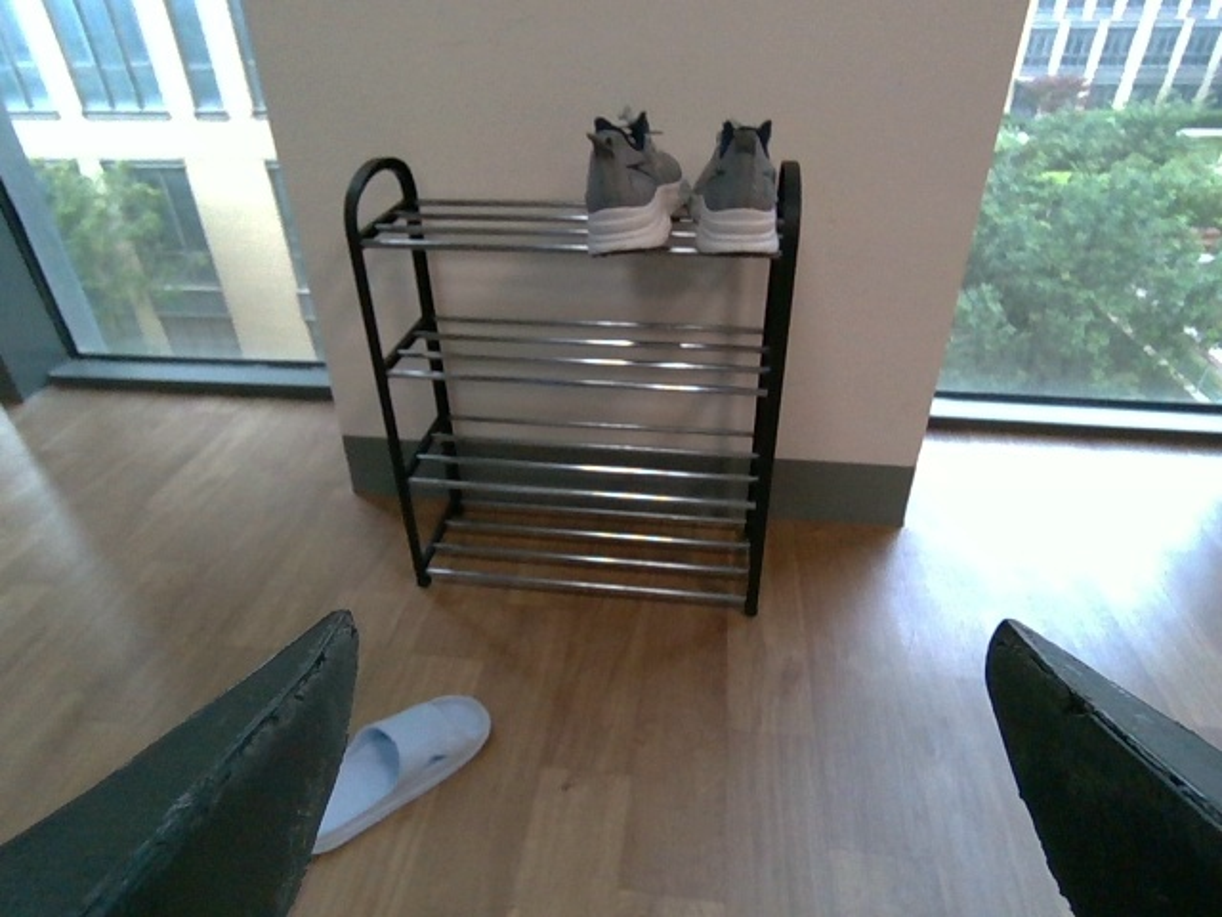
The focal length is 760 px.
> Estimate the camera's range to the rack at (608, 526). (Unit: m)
1.163 m
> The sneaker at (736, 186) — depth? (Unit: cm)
72.3 cm
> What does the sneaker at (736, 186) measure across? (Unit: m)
0.077 m
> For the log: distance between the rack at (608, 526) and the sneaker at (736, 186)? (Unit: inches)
22.8 in
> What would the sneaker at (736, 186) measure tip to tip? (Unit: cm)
11.7 cm
